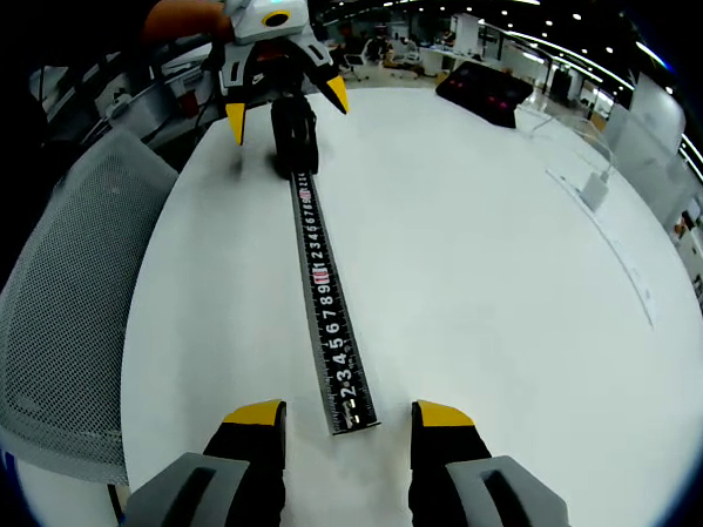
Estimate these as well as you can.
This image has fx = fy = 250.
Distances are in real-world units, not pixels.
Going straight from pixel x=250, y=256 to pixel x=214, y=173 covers 19.3 cm.
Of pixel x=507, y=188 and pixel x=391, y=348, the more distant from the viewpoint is pixel x=507, y=188.
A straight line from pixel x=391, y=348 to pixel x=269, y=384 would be 8.2 cm long.
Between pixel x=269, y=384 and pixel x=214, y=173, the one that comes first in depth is pixel x=269, y=384.
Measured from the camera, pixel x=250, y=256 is 20.0 cm away.
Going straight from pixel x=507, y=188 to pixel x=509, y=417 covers 24.8 cm.
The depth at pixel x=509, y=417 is 11.4 cm.
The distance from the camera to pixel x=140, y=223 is 24.4 cm.
